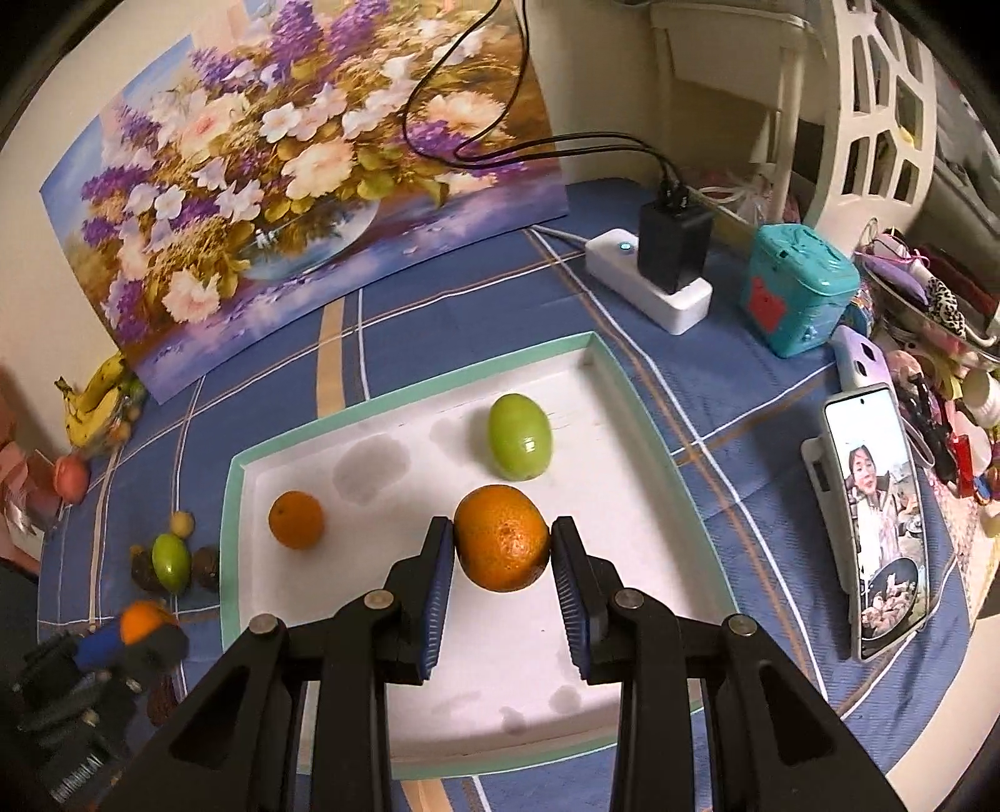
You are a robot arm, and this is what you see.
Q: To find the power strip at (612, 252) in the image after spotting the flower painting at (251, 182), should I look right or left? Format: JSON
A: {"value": "right"}
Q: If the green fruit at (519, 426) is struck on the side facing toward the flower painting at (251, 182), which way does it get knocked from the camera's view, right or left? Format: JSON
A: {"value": "right"}
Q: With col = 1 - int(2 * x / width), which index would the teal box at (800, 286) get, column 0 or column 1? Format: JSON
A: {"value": "column 0"}
